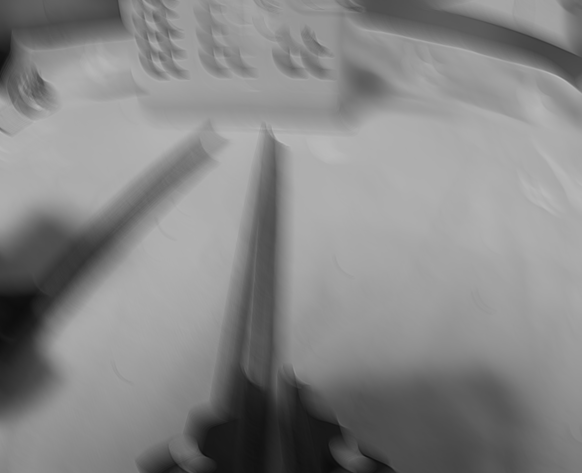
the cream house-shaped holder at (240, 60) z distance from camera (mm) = 276
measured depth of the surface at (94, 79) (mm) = 433
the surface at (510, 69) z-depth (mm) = 347
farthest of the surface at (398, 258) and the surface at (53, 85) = surface at (53, 85)
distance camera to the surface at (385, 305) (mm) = 155
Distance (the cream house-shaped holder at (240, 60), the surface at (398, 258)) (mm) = 203
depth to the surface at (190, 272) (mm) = 169
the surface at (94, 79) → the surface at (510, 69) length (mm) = 528
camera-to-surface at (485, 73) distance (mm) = 358
